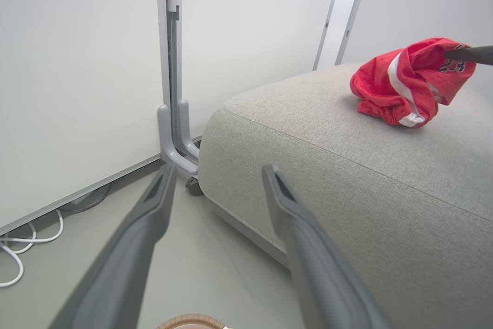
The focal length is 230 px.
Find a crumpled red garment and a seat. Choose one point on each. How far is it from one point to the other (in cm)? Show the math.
Crumpled red garment: at (375, 86), depth ≈ 37.0 cm
Seat: at (347, 180), depth ≈ 31.7 cm
Gap across the image ≈ 16.8 cm
Depth gap = 37.0 − 31.7 = 5.3 cm
Straight-line distance = √(gap across the image² + depth gap²) = √(16.8² + 5.3²) = 17.6 cm
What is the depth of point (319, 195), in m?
0.34
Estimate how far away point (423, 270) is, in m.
0.27
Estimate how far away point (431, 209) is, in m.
0.27
